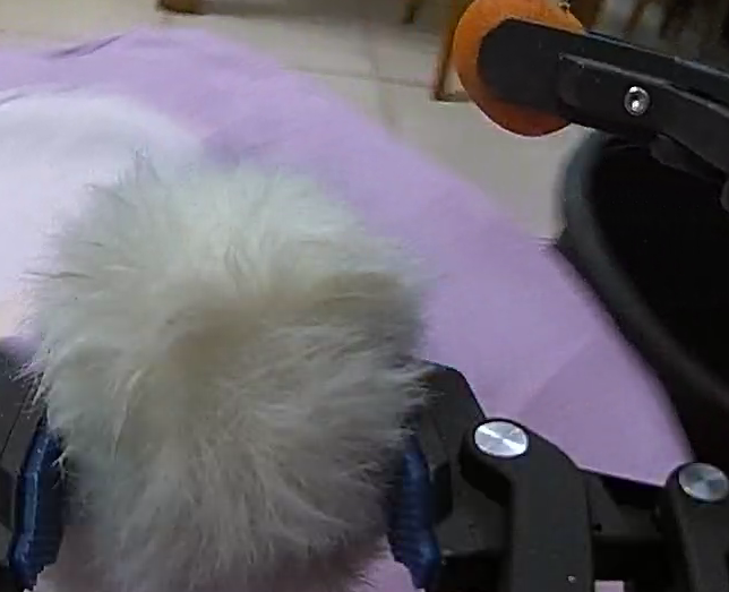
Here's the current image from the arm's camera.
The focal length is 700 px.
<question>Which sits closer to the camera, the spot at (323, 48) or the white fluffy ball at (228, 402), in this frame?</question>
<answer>the white fluffy ball at (228, 402)</answer>
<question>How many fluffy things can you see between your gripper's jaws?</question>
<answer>Just one</answer>
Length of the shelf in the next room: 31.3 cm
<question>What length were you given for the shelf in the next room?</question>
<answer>The shelf in the next room is 31.3 cm long.</answer>
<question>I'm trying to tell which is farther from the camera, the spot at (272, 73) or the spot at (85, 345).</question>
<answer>the spot at (272, 73)</answer>
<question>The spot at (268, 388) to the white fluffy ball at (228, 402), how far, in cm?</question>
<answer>0.5 cm</answer>
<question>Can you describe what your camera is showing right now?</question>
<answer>A pale, furry ball sits between the blue-padded jaws of a black gripper, above a cloth-covered surface, with a round orange item and a dark container off to the right.</answer>
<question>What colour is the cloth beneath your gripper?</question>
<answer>Light purple</answer>
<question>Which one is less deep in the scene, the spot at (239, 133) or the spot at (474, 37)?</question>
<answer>the spot at (474, 37)</answer>
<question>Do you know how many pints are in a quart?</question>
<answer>Two pints</answer>
